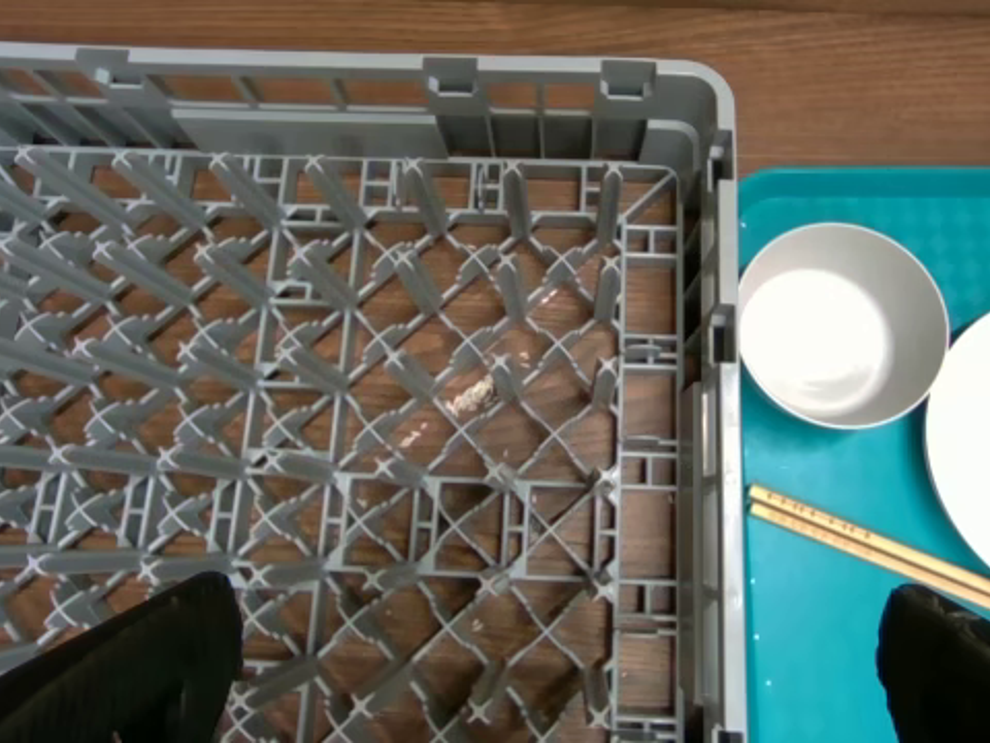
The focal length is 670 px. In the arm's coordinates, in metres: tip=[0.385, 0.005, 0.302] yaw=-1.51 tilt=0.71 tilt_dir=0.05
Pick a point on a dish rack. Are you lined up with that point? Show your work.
Dish rack: pixel (316, 83)
Spot straight below the gripper: (557, 564)
Gap right in the image: about -0.144 m
Gap up in the image: about 0.271 m
Image right, in the arm's axes = (cos(yaw), sin(yaw)) = (cos(-1.51), sin(-1.51)) = (0.061, -0.998)
Image up, in the arm's axes = (-sin(yaw), cos(yaw)) = (0.998, 0.061)
Move = gap right * image right + gap up * image up = -0.144 * (0.061, -0.998) + 0.271 * (0.998, 0.061) = (0.262, 0.160) m
Target = tip + move = (0.385, 0.005) + (0.262, 0.160) = (0.647, 0.165) m
Distance to move = sqrt(0.262^2 + 0.160^2) = 0.307 m
Lined up (within 0.02 m)? 0.307 >= 0.02, so no
